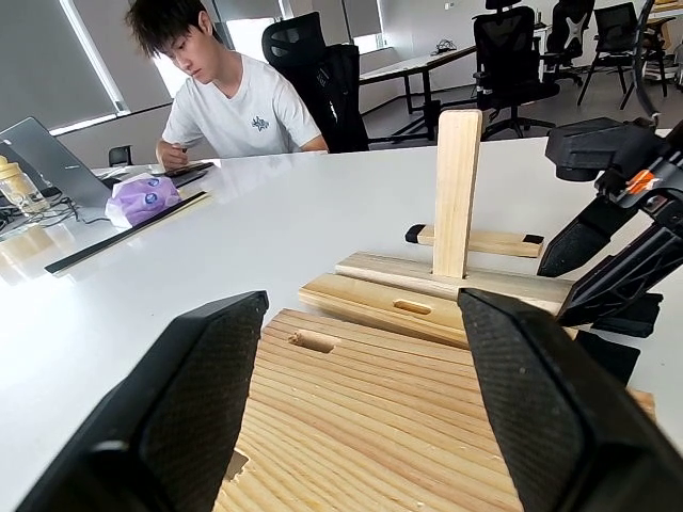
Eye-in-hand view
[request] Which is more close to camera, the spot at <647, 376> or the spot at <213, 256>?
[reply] The spot at <647, 376>.
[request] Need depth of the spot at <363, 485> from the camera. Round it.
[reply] 0.14m.
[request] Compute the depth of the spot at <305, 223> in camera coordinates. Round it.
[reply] 0.47m.
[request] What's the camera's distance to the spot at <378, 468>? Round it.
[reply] 0.15m.
